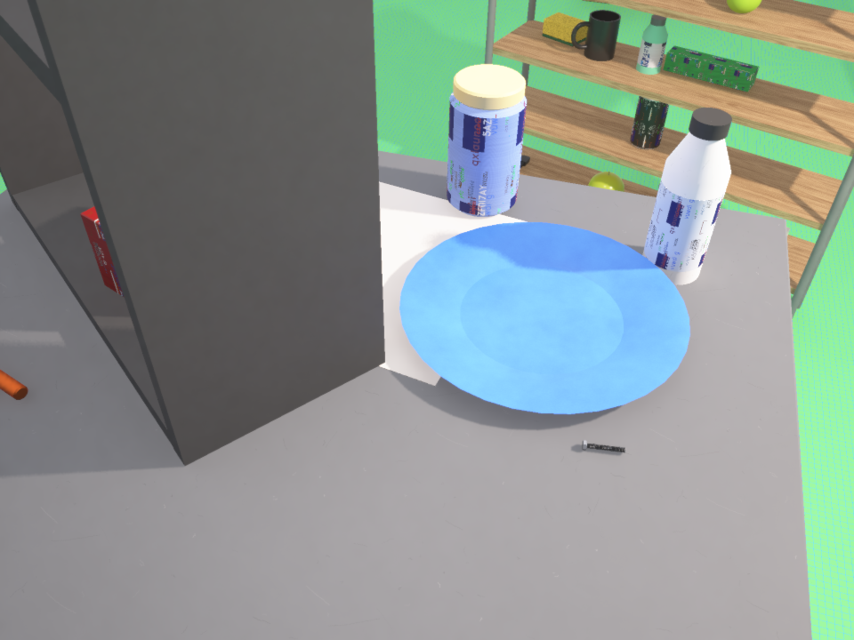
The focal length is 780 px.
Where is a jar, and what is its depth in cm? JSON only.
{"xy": [485, 140], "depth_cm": 70.1}
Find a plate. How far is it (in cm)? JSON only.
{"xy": [544, 317], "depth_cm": 65.1}
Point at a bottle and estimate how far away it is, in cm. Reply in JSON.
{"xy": [690, 197], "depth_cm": 63.2}
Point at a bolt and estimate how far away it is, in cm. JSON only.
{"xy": [601, 447], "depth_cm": 55.0}
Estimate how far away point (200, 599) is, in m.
0.468
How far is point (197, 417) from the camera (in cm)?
52.0
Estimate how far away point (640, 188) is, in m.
1.921
